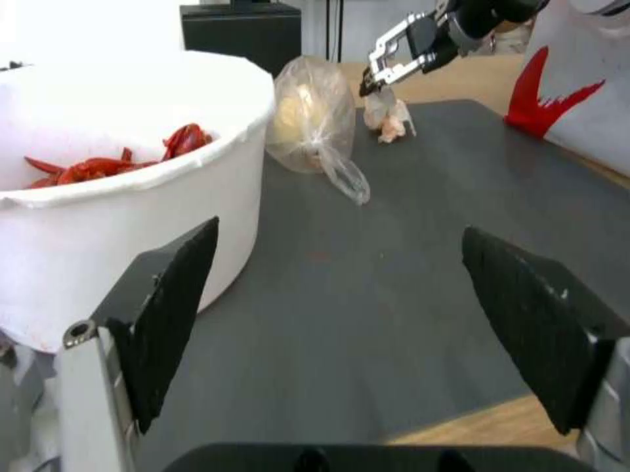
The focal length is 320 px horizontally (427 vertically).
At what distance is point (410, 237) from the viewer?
27.3 cm

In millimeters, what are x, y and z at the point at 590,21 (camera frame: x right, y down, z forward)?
(286, -168, 329)

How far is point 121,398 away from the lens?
7.4cm

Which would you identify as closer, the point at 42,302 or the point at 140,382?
the point at 140,382

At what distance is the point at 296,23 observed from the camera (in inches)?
22.21

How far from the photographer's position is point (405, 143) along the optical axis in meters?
0.411

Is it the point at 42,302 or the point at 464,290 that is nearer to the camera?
the point at 42,302

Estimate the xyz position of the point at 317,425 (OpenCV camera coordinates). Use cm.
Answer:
(0.2, 7.3, 16.6)

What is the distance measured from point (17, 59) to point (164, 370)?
782 mm

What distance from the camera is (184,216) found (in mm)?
165

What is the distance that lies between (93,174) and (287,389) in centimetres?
22.5

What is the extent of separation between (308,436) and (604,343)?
12.7cm

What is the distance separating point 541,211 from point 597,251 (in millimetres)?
51

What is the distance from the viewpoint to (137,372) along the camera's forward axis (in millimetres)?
79

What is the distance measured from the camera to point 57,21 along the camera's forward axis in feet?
1.950

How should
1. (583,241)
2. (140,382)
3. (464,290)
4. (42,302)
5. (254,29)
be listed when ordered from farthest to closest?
1. (254,29)
2. (583,241)
3. (464,290)
4. (42,302)
5. (140,382)

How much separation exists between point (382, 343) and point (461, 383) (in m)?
0.047

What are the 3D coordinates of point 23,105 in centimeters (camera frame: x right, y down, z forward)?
(-24.1, -8.3, 26.4)

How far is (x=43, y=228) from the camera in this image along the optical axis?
134 millimetres

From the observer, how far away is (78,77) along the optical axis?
0.288 m

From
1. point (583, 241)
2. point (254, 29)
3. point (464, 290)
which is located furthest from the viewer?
point (254, 29)

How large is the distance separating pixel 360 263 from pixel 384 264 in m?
0.018

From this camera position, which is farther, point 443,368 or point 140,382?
point 443,368
